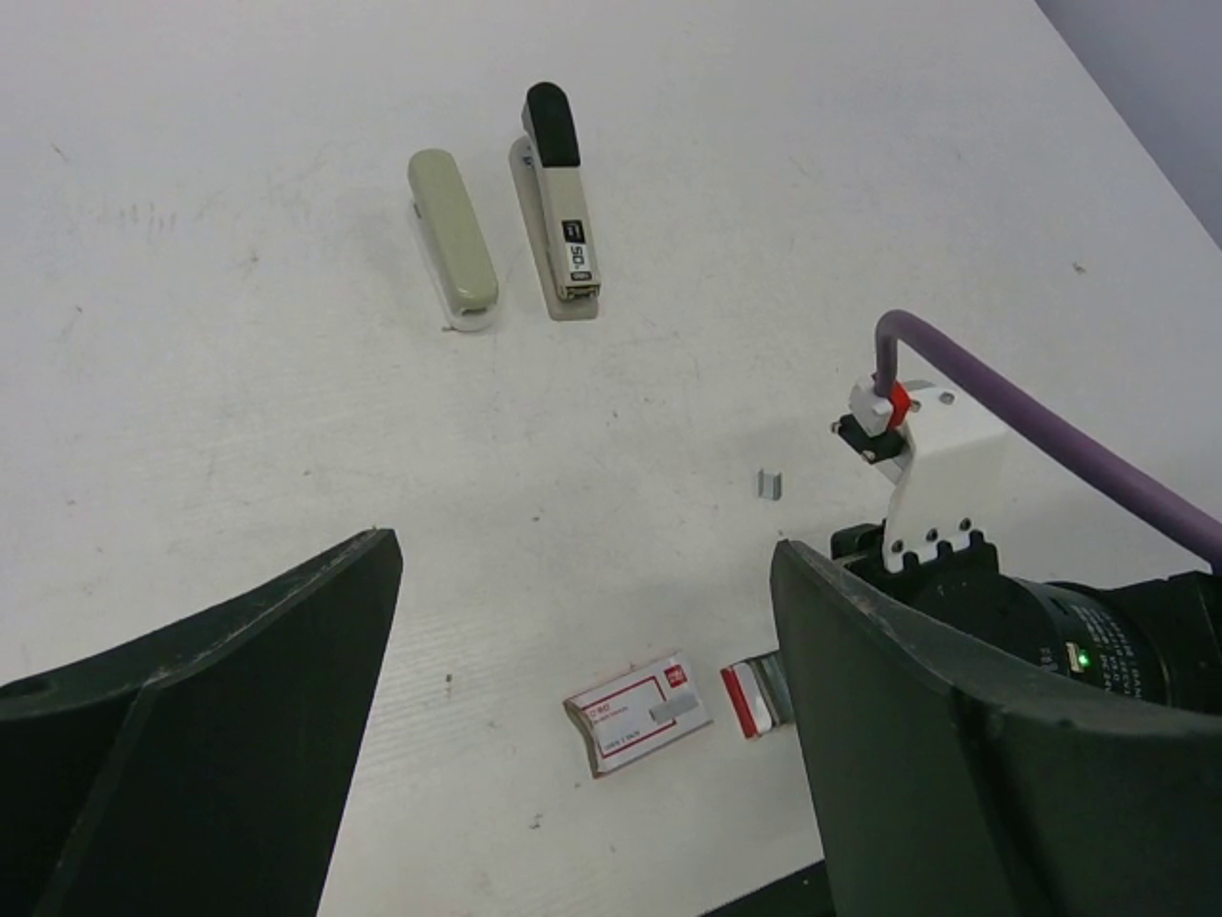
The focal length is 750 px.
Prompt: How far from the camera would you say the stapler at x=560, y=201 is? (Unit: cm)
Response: The stapler at x=560, y=201 sits about 46.3 cm away.

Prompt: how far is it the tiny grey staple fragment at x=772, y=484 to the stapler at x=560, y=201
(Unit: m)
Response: Best guess: 0.218 m.

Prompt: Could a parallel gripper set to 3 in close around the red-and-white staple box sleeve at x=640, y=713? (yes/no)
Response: yes

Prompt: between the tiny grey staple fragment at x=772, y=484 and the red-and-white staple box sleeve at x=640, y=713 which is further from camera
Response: Looks like the tiny grey staple fragment.

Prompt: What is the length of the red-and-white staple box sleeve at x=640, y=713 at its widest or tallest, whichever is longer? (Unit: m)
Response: It's about 0.063 m long.

